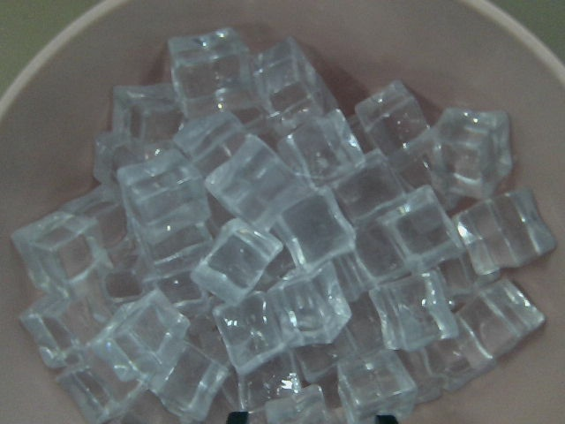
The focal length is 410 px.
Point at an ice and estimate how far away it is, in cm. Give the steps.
Position in the image: (503, 230)
Endpoints: (491, 199), (519, 266)
Apparent span = sqrt((519 - 491)**2 + (266 - 199)**2) = 73 px
True span ~ 2.6 cm
Depth = focal length * true span / apparent span = 410 * 2.6 / 73 = 14.6 cm
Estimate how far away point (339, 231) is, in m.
0.148
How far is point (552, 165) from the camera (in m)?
0.130
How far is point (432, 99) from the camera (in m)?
0.145
